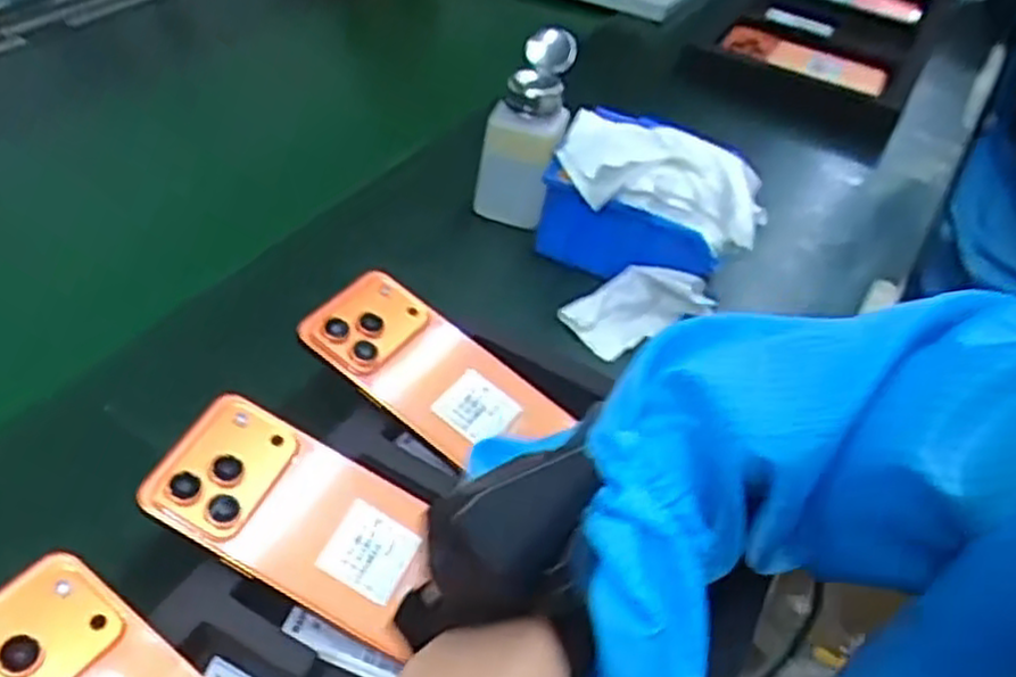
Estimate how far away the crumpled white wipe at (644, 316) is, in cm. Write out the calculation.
Opposite edges: (578, 339), (700, 277)
Real size ≈ 9.2 cm
Apparent size = √((700 − 578)² + (339 − 277)²) = 137 px
Focal length ≈ 840 px
Distance from the camera = focal length × real size / apparent size = 840 × 9.2 / 137 = 56.4 cm
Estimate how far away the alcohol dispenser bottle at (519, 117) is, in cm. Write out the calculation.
Opposite edges: (558, 27), (498, 222)
Real size ≈ 15.0 cm
Apparent size = √((558 − 498)² + (222 − 27)²) = 204 px
Distance from the camera = focal length × real size / apparent size = 840 × 15.0 / 204 = 61.8 cm
